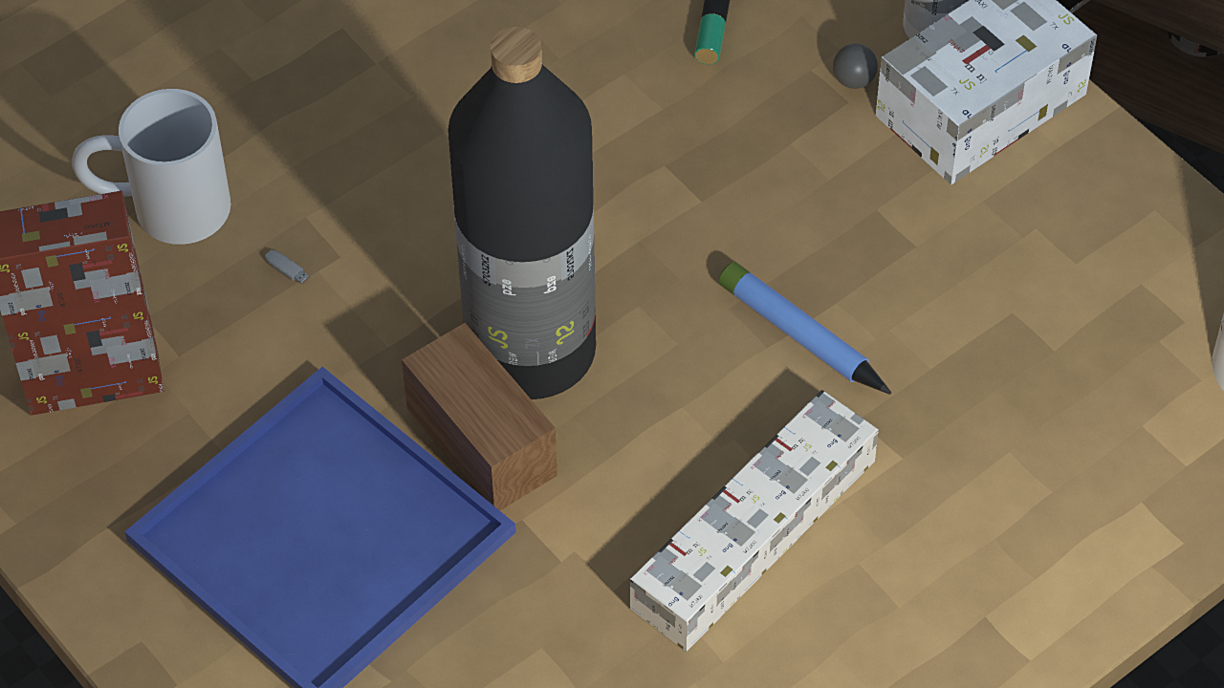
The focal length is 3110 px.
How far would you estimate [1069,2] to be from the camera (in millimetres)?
3416

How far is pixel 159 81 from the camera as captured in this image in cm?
222.2

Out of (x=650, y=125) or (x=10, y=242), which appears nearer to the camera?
(x=10, y=242)

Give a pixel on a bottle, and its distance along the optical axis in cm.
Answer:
(526, 217), 190.0 cm

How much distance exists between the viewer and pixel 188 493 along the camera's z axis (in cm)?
201.7

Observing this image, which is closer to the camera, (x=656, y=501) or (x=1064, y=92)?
(x=656, y=501)

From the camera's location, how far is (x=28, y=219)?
1.936 meters

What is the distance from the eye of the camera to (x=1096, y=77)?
3366mm

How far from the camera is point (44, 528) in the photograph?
6.596 feet

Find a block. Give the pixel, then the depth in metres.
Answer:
(480, 417), 1.989 metres

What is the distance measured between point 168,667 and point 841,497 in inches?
17.51

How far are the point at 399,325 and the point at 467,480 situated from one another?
134 millimetres

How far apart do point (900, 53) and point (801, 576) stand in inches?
15.42

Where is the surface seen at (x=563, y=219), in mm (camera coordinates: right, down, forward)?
(-30, -77, 1915)

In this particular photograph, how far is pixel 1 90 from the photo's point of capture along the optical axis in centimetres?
221.9

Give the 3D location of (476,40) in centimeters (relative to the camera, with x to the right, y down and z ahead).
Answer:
(-9.8, -21.9, 224.2)

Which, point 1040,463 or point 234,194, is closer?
point 1040,463

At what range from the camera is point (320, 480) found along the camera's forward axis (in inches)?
79.79

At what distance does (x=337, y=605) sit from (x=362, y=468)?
0.339ft
